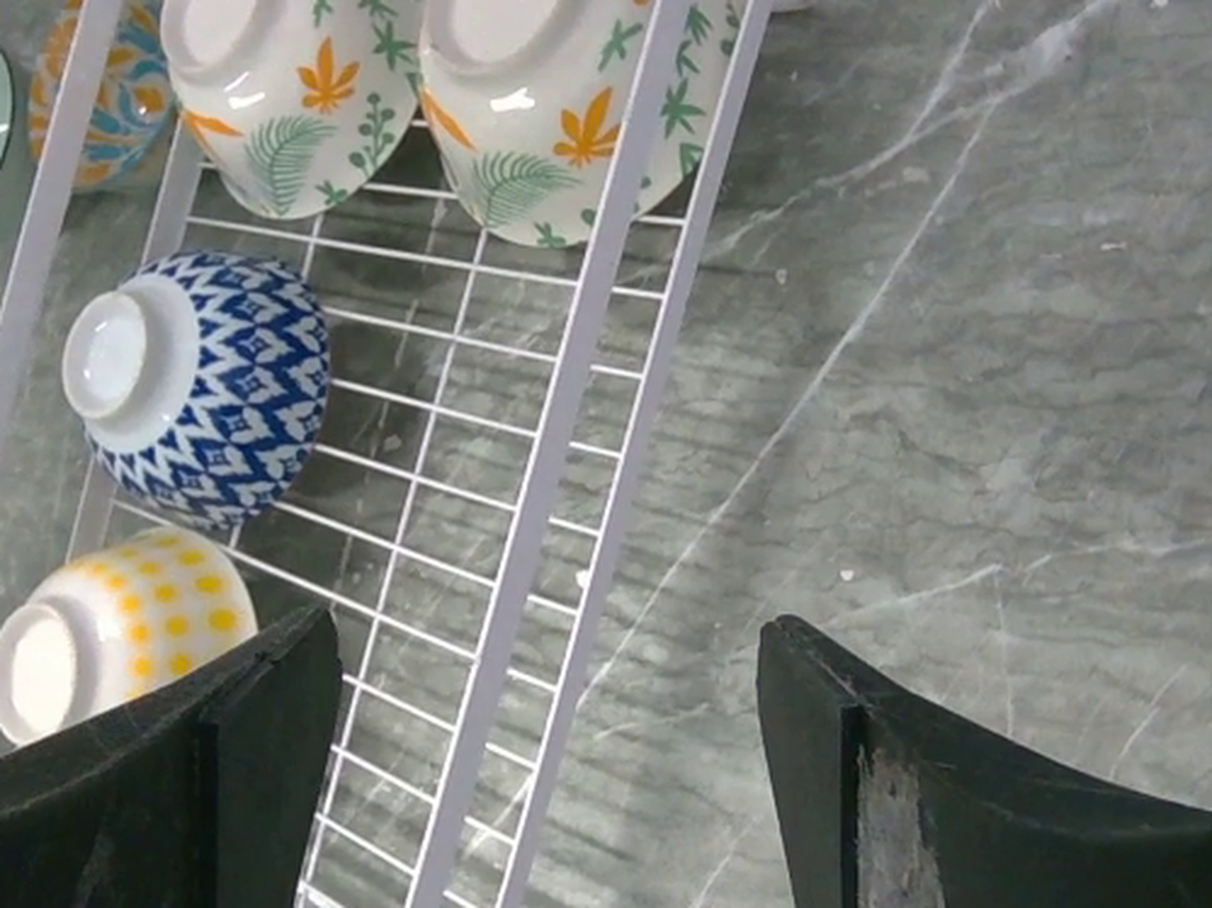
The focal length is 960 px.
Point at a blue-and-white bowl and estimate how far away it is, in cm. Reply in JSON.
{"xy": [195, 367], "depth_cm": 34.1}
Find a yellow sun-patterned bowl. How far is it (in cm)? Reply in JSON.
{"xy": [142, 610], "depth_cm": 35.0}
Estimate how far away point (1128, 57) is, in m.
0.29
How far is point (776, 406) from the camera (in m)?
0.33
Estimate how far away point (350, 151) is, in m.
0.36
